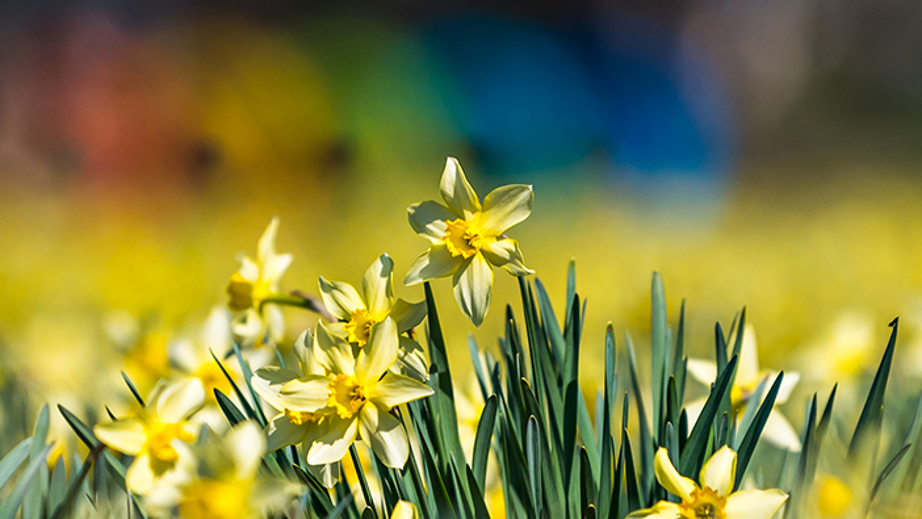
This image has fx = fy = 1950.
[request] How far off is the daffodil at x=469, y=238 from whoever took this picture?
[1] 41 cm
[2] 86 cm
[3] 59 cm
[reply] [2] 86 cm
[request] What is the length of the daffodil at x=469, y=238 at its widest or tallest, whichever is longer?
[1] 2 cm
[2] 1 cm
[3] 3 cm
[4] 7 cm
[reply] [4] 7 cm
